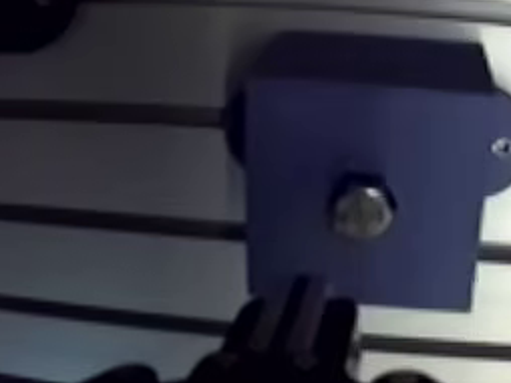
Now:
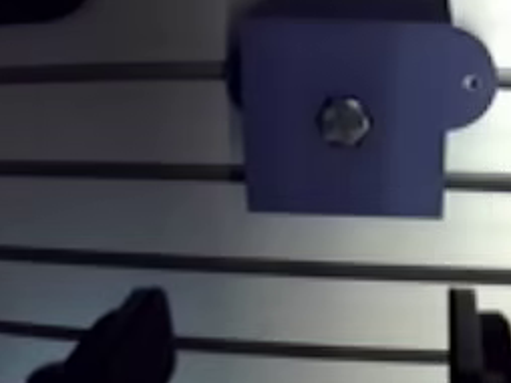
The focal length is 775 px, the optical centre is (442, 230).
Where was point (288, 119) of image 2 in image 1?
[300, 196]
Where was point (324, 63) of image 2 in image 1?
[345, 134]
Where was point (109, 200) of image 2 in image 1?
[90, 251]
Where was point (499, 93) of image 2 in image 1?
out of view
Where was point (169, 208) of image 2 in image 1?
[157, 264]
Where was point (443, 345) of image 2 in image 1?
out of view
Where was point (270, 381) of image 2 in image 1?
out of view
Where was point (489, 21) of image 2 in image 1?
out of view
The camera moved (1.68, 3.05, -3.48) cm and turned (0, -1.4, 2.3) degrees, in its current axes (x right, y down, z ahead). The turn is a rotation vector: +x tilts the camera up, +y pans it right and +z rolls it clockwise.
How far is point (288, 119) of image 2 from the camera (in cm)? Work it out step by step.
Match in image 1: (300, 196)
Lens distortion: small
With the camera's turn undone = (300, 196) rotated by (0, 1.4, -2.3) degrees = (318, 201)
Parallax in y = 201 - 119 = 82 px
Pixels from centre = 201 - 230 = -29 px
Depth = (focal length × move down - pixels from centre × move ahead) / parallax = (775 × 3.05 - (-29) × (-3.48)) / 82 = (2363.75 - 100.92) / 82 = 2262.83 / 82 = 27.6 cm
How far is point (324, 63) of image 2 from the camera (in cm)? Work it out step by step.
Match in image 1: (345, 134)
Lens distortion: small
With the camera's turn undone = (345, 134) rotated by (0, 1.4, -2.3) degrees = (360, 138)
Parallax in y = 138 - 63 = 75 px
Pixels from centre = 138 - 230 = -92 px
Depth = (focal length × move down - pixels from centre × move ahead) / parallax = (775 × 3.05 - (-92) × (-3.48)) / 75 = (2363.75 - 320.16) / 75 = 2043.59 / 75 = 27.2 cm
